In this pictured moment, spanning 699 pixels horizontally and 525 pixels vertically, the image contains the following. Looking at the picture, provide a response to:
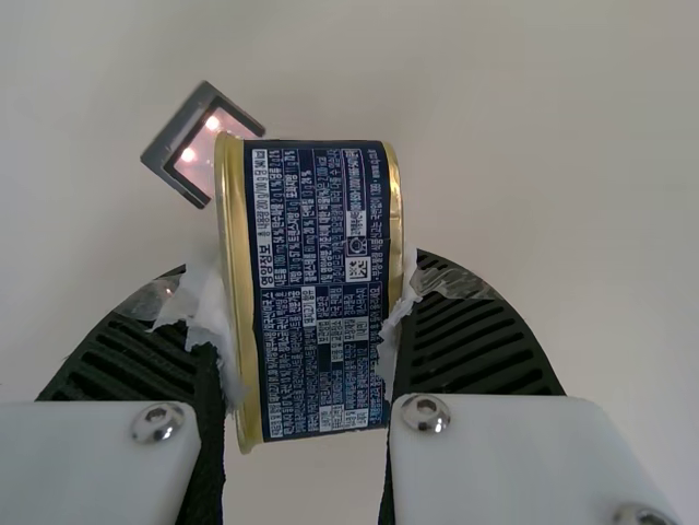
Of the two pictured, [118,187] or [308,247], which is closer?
[308,247]

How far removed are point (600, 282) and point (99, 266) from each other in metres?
0.29

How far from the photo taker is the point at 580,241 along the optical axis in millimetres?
246

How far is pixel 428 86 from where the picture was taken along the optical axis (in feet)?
0.83

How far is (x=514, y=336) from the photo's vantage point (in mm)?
94

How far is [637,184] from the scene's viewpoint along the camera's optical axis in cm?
24.7

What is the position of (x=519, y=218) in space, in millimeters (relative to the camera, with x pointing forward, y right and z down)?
(247, 99, -22)

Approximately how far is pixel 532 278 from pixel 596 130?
9.6cm

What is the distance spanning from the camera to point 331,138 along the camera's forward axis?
0.828ft

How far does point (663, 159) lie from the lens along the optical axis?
0.811ft

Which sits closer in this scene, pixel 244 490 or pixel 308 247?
pixel 308 247

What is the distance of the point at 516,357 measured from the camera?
0.290ft

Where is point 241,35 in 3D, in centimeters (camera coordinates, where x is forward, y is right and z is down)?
(25.9, -6.6, -13.4)

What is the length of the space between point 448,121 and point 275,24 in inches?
4.75

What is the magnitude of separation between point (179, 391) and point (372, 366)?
0.05 metres

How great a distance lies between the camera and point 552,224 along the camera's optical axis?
0.811 ft

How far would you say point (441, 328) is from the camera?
98 mm

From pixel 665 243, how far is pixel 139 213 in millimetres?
311

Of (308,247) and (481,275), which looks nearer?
(308,247)

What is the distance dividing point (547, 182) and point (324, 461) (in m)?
0.21

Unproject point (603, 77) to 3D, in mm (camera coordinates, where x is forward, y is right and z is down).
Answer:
(250, 151, -106)
